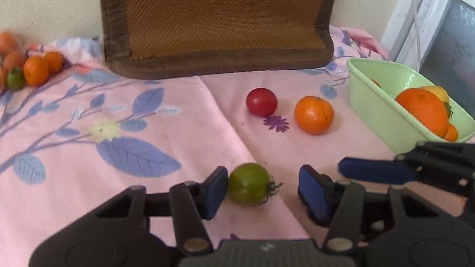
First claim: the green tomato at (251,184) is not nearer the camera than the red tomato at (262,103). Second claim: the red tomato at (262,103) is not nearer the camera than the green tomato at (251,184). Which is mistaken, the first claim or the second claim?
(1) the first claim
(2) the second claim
(1) the first claim
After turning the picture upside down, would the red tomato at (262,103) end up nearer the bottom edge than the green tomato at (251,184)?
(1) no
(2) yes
(2) yes
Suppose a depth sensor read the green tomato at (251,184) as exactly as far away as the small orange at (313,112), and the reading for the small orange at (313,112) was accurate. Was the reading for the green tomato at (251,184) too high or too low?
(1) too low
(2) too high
(2) too high
